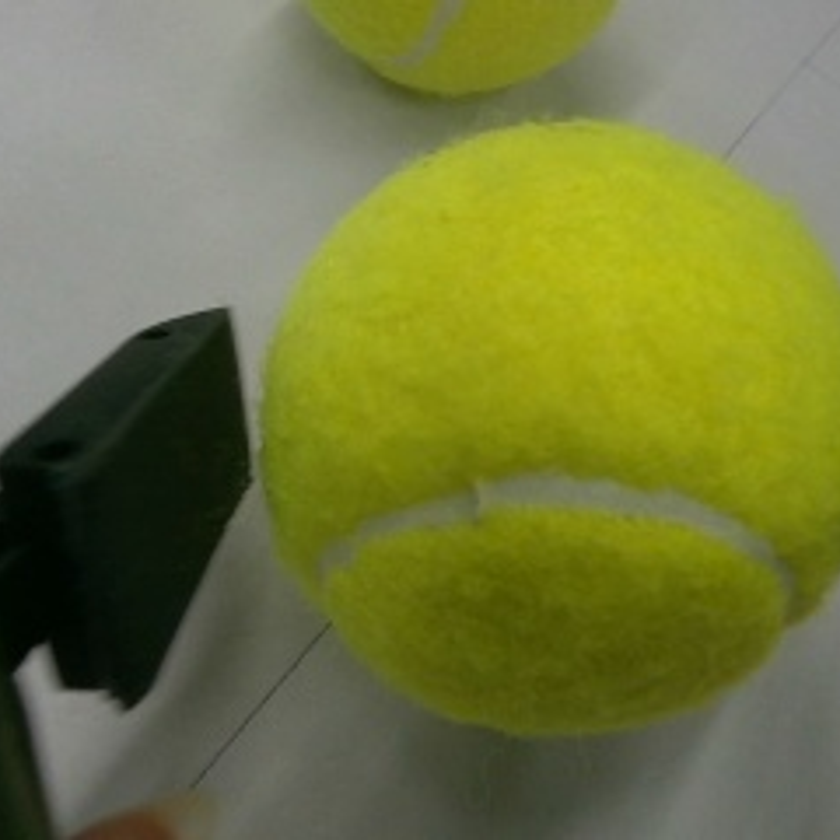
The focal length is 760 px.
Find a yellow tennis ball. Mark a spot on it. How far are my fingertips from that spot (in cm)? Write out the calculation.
Where the fingertips would meet: at (526, 387), depth ≈ 10.8 cm
Yellow tennis ball: at (568, 411), depth ≈ 5.3 cm
Forward = object depth - fingertip depth = 5.3 - 10.8 = -5.5 cm
Right of the fingertips ≈ 0.1 cm
Down from the fingertips ≈ 0.4 cm
Total distance = sqrt(forward^2 + right^2 + down^2) = sqrt((-5.5)^2 + 0.1^2 + 0.4^2) = 5.5 cm
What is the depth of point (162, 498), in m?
0.076
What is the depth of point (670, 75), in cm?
16.4
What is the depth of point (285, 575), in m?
0.108
